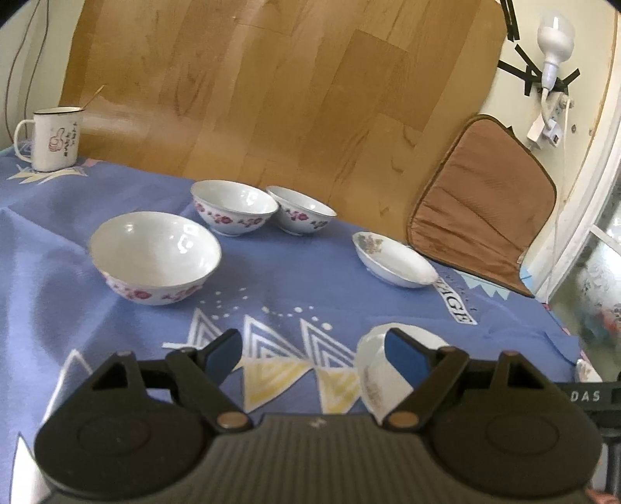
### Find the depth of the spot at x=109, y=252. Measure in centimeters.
approximately 15.5 centimeters

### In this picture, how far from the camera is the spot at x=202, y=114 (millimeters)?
approximately 394 millimeters

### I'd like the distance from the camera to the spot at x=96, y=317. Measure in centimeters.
approximately 13.8 centimeters

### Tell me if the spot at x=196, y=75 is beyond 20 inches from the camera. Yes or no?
no

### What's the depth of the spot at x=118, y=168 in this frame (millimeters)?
approximately 326 millimeters

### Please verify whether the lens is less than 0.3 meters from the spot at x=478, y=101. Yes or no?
no

